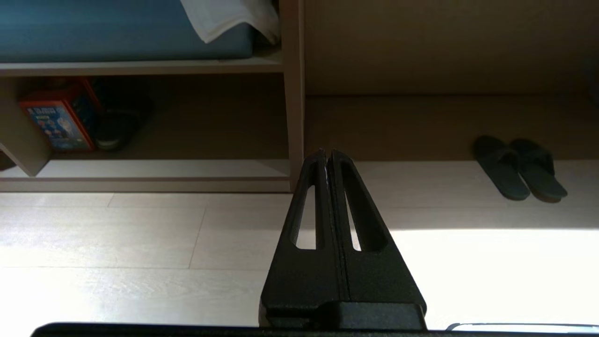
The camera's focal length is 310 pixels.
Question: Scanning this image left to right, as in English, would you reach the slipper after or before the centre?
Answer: after

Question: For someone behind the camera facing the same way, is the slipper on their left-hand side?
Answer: no

